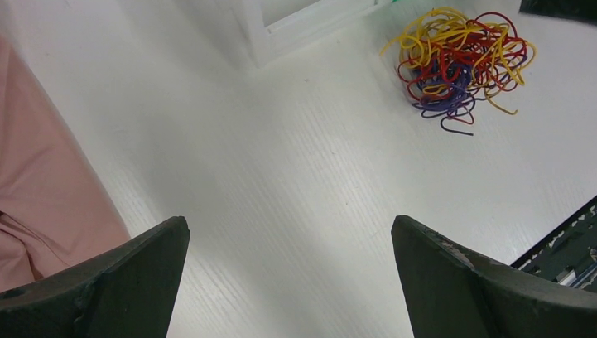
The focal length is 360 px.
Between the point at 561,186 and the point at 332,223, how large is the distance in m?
0.263

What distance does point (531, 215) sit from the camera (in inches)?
14.73

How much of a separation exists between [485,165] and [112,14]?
1.146 ft

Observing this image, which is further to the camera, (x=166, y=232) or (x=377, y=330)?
(x=377, y=330)

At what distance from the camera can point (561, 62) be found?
1.210 ft

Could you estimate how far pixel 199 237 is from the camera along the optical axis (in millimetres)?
281

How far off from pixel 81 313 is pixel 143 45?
234 mm

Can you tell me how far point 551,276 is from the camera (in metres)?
0.386

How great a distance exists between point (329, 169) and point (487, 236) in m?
0.185

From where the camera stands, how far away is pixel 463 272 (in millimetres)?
87

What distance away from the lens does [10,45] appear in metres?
0.233

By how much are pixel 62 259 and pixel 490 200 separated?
374 mm

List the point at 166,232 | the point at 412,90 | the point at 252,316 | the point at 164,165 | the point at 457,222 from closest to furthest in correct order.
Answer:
1. the point at 166,232
2. the point at 164,165
3. the point at 252,316
4. the point at 412,90
5. the point at 457,222

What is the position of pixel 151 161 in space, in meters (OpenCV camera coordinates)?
(-0.111, -0.006, 0.268)

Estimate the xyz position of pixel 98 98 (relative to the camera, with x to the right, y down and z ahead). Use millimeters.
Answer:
(-144, -50, 255)

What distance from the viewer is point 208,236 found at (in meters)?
0.283

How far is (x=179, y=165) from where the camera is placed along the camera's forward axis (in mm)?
273

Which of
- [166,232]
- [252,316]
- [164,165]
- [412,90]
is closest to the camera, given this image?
[166,232]

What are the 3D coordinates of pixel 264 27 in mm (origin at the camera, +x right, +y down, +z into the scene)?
(-22, -93, 236)

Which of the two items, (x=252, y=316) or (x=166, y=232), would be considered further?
(x=252, y=316)

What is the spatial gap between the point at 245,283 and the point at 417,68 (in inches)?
9.15

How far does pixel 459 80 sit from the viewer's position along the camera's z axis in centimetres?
27.6
